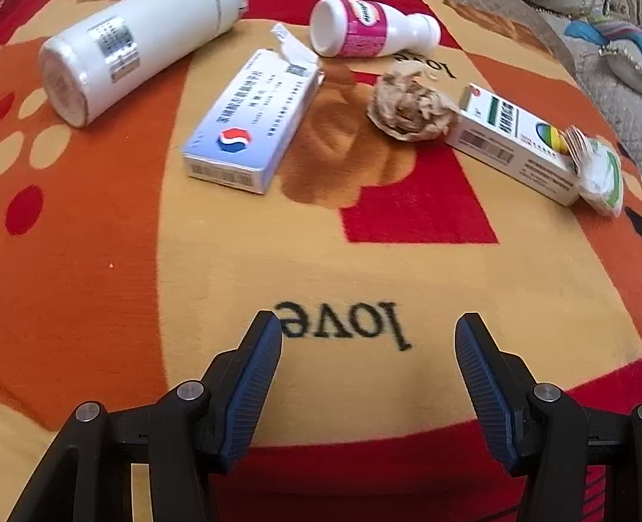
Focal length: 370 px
Prompt: From where the camera stands, is pixel (x=112, y=405) or pixel (x=233, y=84) closer?
Response: Pixel (x=112, y=405)

Prompt: From where the camera stands, is pixel (x=629, y=45) or pixel (x=471, y=498) closer?
Response: Pixel (x=471, y=498)

Prompt: From where the camera stands, is pixel (x=208, y=403) or pixel (x=522, y=94) closer?
Response: Pixel (x=208, y=403)

